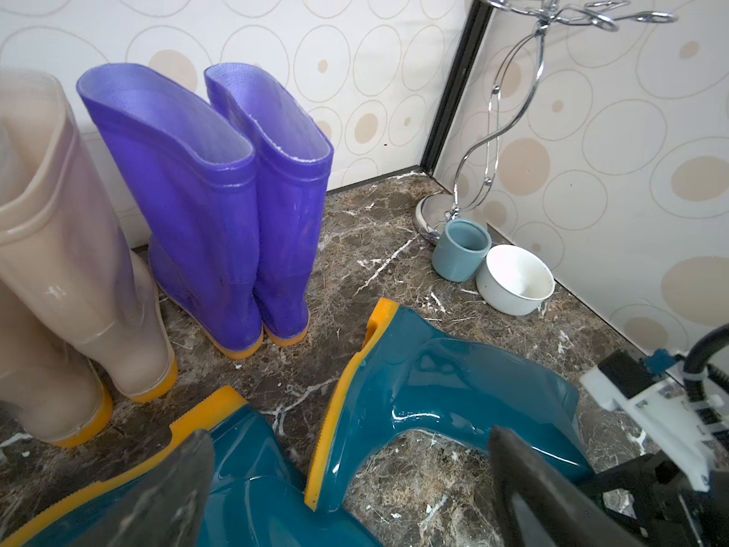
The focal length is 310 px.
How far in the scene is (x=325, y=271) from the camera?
49.9cm

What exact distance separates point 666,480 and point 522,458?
26.2 centimetres

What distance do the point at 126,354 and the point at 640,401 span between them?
16.88 inches

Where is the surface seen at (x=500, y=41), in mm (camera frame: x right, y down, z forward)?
(256, -412, 591)

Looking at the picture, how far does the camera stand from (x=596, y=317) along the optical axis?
1.776 feet

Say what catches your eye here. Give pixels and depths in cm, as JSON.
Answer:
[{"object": "white bowl", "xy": [514, 303], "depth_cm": 48.4}, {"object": "grey-blue cup", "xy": [459, 250], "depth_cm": 48.0}, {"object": "chrome hook stand", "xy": [427, 216], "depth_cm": 61.0}]

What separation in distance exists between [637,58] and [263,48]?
0.535 m

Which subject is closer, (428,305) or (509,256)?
(428,305)

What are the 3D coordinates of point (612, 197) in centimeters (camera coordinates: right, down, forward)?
(41.7, -12.0, 53.8)

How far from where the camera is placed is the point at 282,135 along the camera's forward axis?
206 mm

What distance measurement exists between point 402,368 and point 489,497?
17.4 cm

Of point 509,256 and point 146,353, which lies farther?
point 509,256

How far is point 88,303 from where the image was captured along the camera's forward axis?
198 millimetres

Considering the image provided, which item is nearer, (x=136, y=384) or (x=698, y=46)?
(x=136, y=384)

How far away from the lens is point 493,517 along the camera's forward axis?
0.331 metres

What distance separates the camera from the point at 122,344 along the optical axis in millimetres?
253

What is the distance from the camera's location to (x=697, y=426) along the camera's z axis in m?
0.226

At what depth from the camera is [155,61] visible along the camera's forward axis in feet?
1.192
